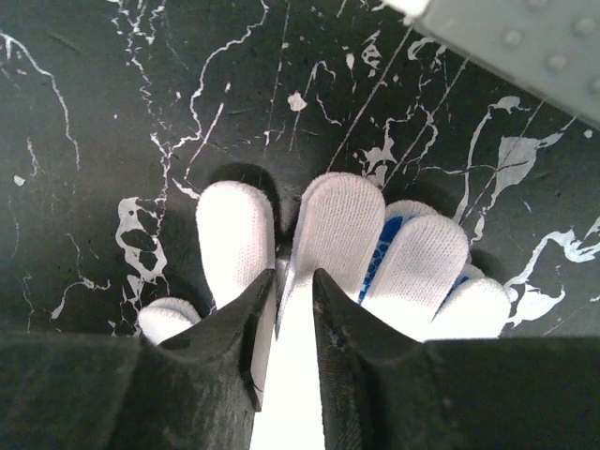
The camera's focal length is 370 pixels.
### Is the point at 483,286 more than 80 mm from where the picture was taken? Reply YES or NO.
YES

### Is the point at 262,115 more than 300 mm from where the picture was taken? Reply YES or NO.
NO

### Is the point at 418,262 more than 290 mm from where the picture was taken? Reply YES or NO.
NO

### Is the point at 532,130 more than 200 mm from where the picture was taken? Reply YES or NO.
NO

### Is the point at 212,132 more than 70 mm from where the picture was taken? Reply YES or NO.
YES

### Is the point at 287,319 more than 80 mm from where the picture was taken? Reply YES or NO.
YES

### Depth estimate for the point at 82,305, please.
About 194 mm

